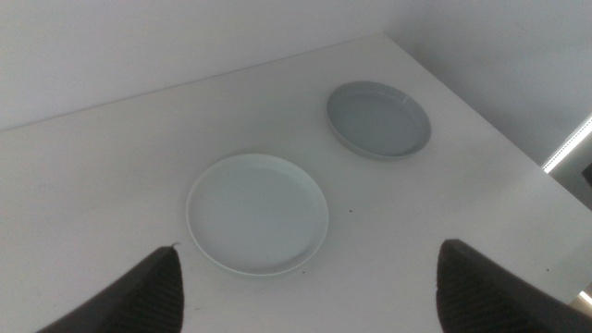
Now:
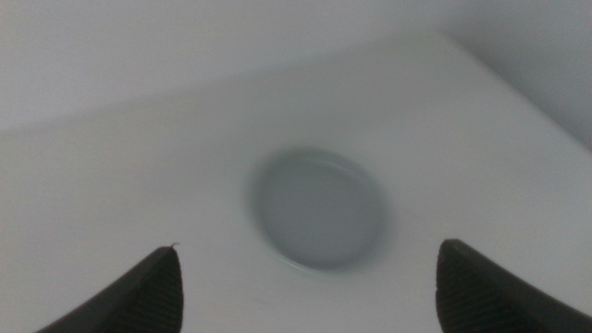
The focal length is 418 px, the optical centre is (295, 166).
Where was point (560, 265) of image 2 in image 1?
[496, 258]
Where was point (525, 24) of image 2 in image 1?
[463, 27]
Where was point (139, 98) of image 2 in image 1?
[81, 110]
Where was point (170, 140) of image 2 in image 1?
[116, 152]
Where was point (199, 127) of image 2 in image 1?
[146, 138]
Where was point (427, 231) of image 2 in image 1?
[374, 232]
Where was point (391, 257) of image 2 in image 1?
[340, 259]
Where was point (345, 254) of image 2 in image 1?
[295, 260]
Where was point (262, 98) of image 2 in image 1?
[210, 106]
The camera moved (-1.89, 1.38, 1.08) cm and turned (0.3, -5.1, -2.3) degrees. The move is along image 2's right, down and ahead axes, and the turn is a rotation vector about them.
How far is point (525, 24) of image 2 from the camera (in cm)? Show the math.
In image 1: (463, 27)
Lens distortion: small
With the camera's turn undone = (463, 27) rotated by (-0.3, 5.1, 2.3) degrees = (513, 32)
Parallax in x = 513 − 525 = -12 px
Pixels from centre = 513 − 295 = 218 px
Depth = (focal length × move right − pixels from centre × move ahead) ÷ parallax = (418 × (-1.89) − 218 × 1.08) ÷ (-12) = (-790.02 − 235.44) ÷ (-12) = -1025.46 ÷ (-12) = 85.5 cm
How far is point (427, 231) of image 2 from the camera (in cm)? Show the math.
In image 1: (374, 232)
Lens distortion: small
With the camera's turn undone = (374, 232) rotated by (-0.3, 5.1, 2.3) degrees = (411, 240)
Parallax in x = 411 − 427 = -16 px
Pixels from centre = 411 − 295 = 116 px
Depth = (focal length × move right − pixels from centre × move ahead) ÷ parallax = (418 × (-1.89) − 116 × 1.08) ÷ (-16) = (-790.02 − 125.28) ÷ (-16) = -915.3 ÷ (-16) = 57.2 cm
